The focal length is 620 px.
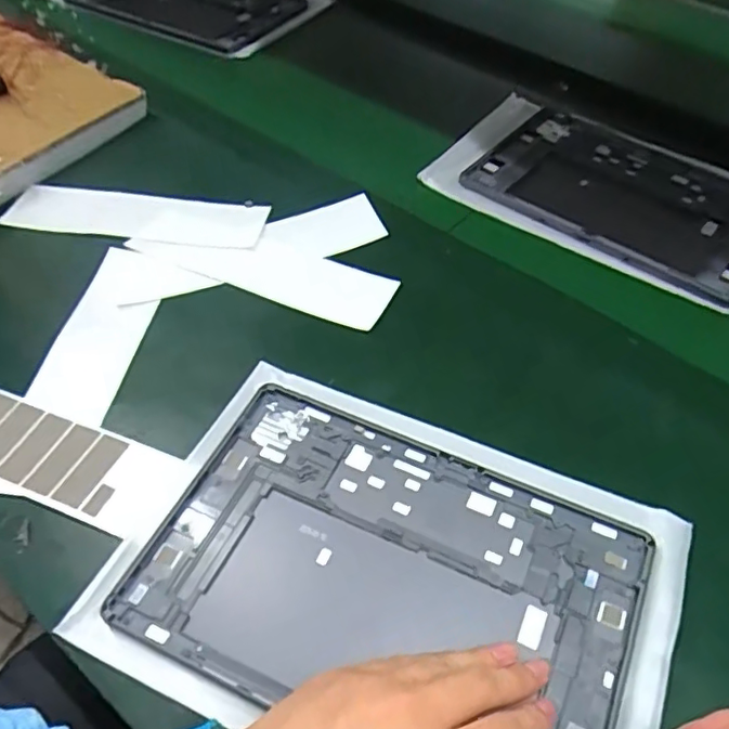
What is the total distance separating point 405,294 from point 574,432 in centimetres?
16.3

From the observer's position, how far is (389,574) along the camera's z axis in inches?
13.20

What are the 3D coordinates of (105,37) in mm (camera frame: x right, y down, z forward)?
(-290, -367, 734)

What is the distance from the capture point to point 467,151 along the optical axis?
23.04 inches

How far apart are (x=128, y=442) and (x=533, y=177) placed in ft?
1.365

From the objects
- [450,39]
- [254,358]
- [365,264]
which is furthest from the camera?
[450,39]

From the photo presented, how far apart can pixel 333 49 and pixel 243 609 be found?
67.7 cm

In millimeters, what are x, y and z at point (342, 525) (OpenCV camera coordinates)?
(-12, 93, 353)

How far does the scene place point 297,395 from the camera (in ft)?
1.339

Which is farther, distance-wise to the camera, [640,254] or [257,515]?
[640,254]

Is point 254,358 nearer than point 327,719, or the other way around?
point 327,719

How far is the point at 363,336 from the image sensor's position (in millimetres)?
445

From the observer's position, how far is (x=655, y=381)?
41.0 centimetres

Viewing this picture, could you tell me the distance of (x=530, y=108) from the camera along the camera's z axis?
653mm

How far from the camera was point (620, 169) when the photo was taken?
59.0 centimetres

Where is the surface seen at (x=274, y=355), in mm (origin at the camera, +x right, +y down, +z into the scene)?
(-62, -5, 434)

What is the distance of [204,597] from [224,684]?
0.155ft

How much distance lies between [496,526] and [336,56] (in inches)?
25.25

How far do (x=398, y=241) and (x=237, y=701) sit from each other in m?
0.351

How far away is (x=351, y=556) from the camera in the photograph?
13.47 inches

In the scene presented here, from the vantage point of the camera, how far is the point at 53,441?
0.398 meters

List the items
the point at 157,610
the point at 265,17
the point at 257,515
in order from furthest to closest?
the point at 265,17 → the point at 257,515 → the point at 157,610

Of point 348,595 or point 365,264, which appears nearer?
point 348,595
